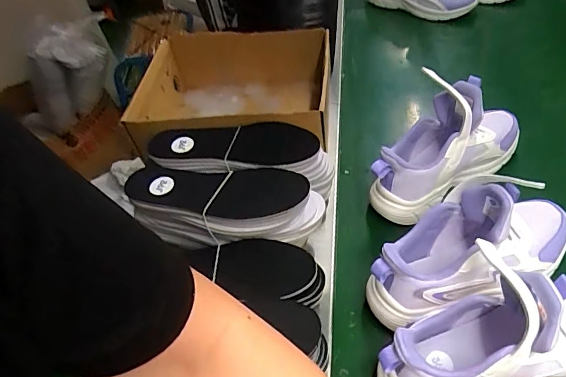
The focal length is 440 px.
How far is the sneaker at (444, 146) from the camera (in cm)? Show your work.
Edge pixels: (479, 77), (403, 225)
True size across the line of sight ≈ 22.3 cm
Size in the image = √((479 - 403)² + (225 - 77)²) = 166 px
Distance from the camera = focal length × true size / size in the image = 440 × 22.3 / 166 = 59.1 cm
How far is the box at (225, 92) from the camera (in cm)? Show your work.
Edge pixels: (123, 113), (327, 102)
True size across the line of sight ≈ 30.8 cm
Size in the image = √((327 - 123)² + (113 - 102)²) = 204 px
Distance from the camera = focal length × true size / size in the image = 440 × 30.8 / 204 = 66.4 cm
